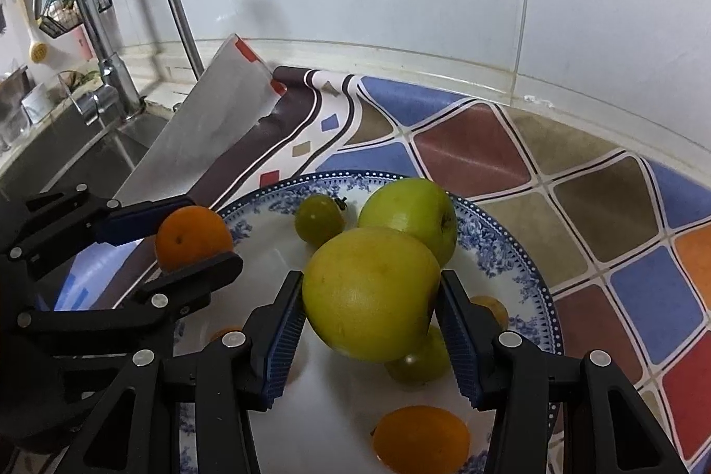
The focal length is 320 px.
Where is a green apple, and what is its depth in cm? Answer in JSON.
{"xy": [417, 207], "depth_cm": 14.0}
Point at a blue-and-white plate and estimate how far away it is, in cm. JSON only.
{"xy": [319, 461], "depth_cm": 10.1}
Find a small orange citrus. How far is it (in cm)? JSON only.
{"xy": [194, 233], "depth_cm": 13.4}
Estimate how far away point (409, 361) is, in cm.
11.5
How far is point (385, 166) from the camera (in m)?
0.228
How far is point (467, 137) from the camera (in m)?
0.212
